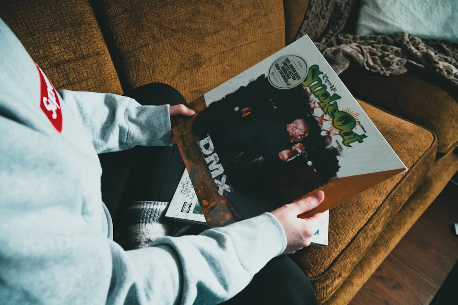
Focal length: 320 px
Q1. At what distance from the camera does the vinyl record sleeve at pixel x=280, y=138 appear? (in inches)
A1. 19.5 inches.

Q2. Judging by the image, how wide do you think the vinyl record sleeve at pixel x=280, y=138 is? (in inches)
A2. 12.0 inches.

